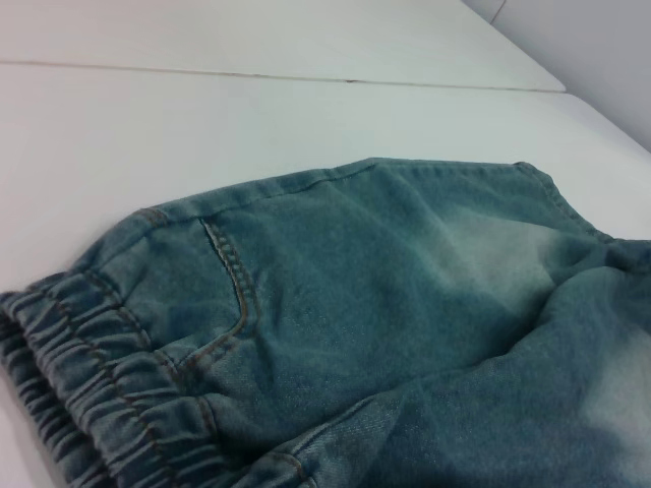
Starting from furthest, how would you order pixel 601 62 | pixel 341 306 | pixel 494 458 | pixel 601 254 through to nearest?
1. pixel 601 62
2. pixel 601 254
3. pixel 341 306
4. pixel 494 458

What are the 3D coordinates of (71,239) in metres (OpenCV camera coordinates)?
(-0.111, -0.004, 0.281)

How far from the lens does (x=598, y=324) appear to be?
1.208ft

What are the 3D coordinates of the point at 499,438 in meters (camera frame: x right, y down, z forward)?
(0.080, 0.085, 0.276)

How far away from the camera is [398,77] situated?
0.613 meters

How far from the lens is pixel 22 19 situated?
398 millimetres

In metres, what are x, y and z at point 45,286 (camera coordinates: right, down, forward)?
(-0.105, 0.015, 0.239)

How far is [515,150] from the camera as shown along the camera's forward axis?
60.1 centimetres

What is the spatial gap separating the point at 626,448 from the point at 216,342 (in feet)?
0.728

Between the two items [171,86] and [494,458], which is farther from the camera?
[171,86]

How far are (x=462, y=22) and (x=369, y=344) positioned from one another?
701 mm

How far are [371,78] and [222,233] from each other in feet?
1.057

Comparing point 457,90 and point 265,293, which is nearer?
point 265,293

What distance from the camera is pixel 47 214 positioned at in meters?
0.287

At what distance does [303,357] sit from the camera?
272mm

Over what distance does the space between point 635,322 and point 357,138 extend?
23.6cm

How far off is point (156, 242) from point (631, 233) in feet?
1.513

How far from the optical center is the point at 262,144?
16.24 inches

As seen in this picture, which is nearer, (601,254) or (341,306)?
(341,306)

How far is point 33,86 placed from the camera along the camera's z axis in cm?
35.1

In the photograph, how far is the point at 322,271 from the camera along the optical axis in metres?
0.329

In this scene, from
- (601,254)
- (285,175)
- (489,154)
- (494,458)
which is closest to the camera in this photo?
(494,458)

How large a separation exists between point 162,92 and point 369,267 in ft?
0.596
